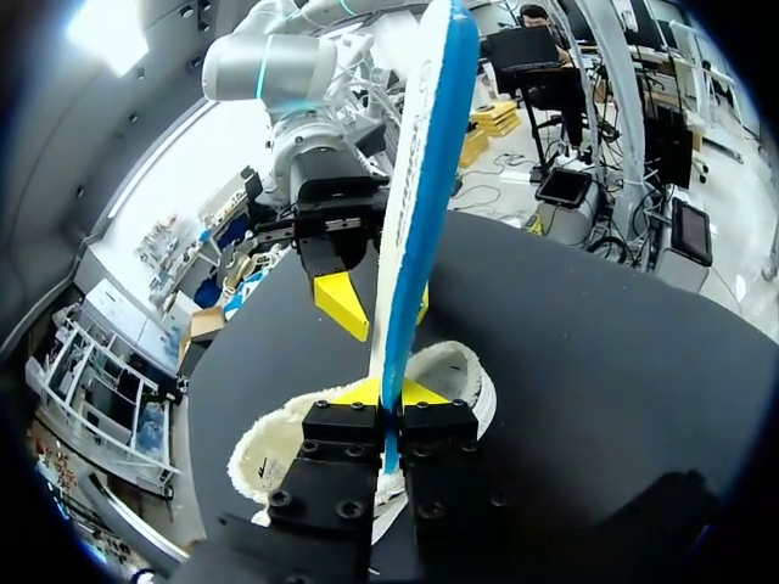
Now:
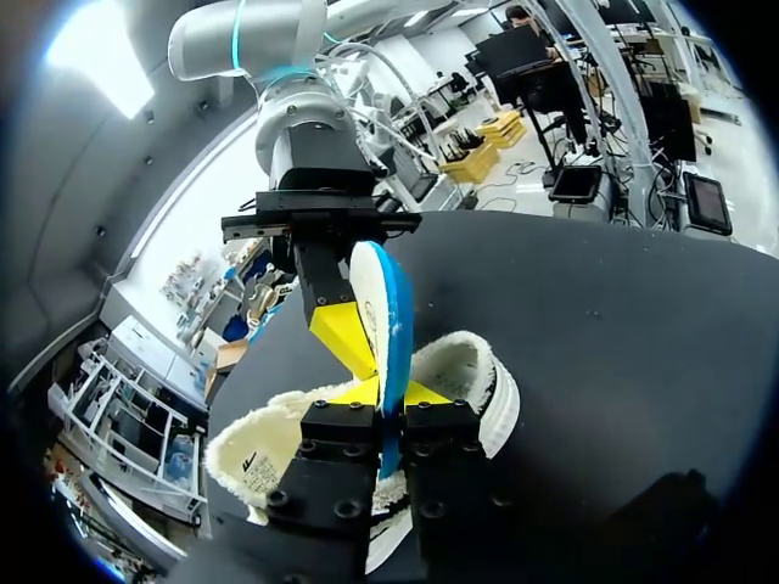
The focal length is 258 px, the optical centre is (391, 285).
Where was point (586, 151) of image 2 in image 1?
[579, 157]
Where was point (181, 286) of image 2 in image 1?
[156, 247]
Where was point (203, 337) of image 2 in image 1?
[175, 301]
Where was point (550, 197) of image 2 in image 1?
[537, 196]
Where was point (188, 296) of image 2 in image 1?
[161, 258]
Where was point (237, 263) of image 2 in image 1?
[213, 225]
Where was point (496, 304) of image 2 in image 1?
[484, 316]
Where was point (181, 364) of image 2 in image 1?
[153, 328]
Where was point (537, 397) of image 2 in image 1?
[514, 405]
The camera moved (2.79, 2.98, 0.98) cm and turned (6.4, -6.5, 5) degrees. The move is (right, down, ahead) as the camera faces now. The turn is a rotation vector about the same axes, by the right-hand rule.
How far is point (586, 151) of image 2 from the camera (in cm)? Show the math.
Match in image 1: (579, 157)
Lens distortion: too large to triangulate
Estimated depth ≈ 78.1 cm
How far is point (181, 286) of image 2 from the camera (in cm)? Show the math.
Match in image 1: (156, 247)
Lens distortion: too large to triangulate
Estimated depth ≈ 352.7 cm
